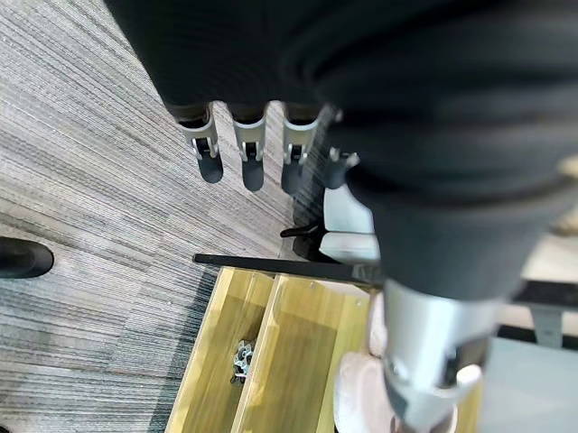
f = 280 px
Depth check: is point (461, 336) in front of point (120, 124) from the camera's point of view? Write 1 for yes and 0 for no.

1

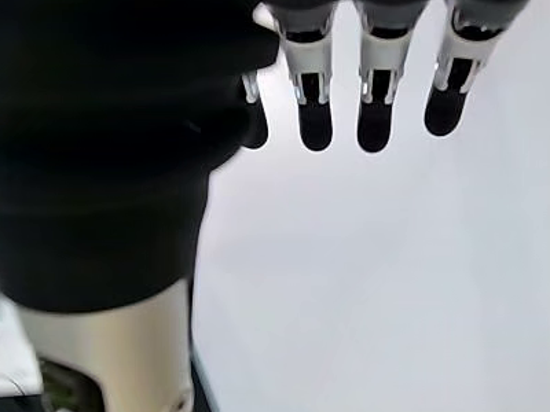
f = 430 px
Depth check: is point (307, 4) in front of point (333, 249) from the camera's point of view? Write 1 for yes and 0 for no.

1

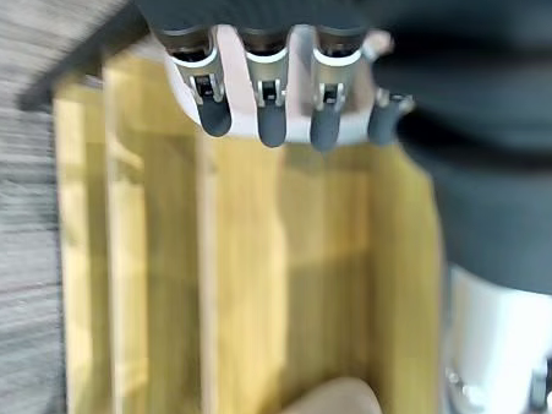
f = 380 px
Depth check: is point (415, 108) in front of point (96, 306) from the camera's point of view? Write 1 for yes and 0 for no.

1

